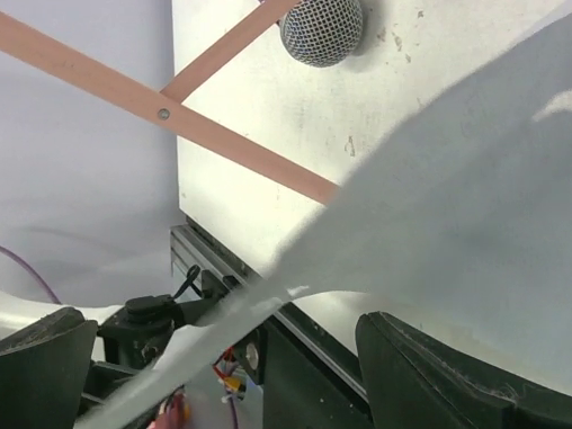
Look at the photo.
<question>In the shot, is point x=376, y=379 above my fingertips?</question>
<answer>No.</answer>
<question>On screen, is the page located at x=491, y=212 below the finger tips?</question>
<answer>No.</answer>
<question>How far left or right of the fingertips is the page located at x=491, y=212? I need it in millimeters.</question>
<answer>Just about 126 millimetres right.</answer>
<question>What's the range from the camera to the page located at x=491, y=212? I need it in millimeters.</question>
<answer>231 millimetres from the camera.</answer>
